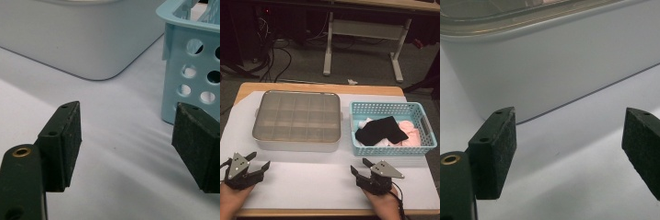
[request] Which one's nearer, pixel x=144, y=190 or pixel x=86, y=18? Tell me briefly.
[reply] Pixel x=144, y=190.
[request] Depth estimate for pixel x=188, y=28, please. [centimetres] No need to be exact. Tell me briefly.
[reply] Approximately 10 centimeters.
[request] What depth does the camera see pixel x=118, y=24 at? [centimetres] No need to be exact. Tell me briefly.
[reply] It's roughly 17 centimeters from the lens.
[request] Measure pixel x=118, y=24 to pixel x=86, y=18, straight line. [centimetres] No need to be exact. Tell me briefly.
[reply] Around 3 centimeters, point to point.
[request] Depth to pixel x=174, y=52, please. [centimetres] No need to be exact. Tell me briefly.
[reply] Pixel x=174, y=52 sits about 12 centimeters away.
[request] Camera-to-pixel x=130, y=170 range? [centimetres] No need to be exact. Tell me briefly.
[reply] I'd say 13 centimeters.
